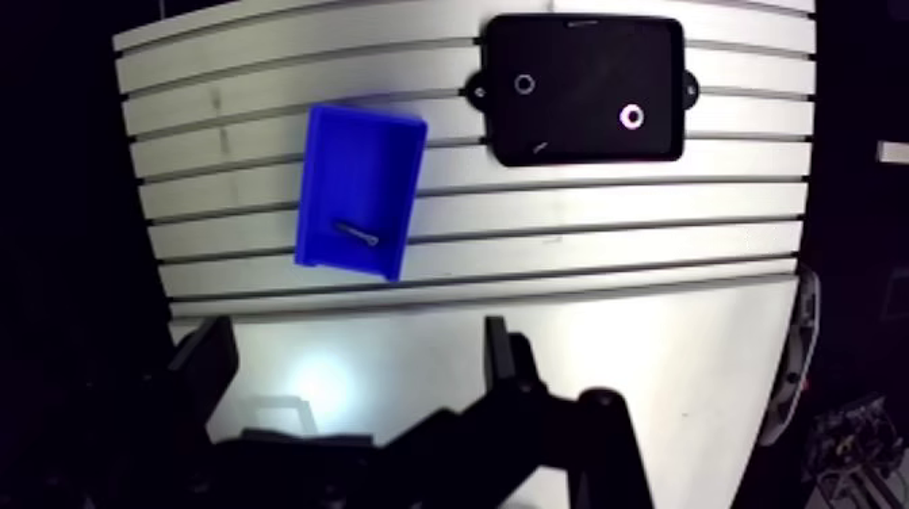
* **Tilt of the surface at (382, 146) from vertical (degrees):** 86
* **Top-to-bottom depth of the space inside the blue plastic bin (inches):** 2.8
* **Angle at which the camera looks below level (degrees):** 70
